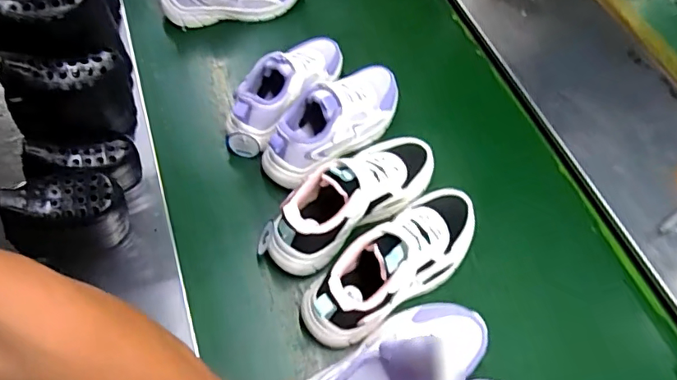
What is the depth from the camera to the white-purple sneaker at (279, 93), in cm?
75.1
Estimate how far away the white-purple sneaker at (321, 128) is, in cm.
71.0
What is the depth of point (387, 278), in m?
0.561
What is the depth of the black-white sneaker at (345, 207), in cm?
64.9
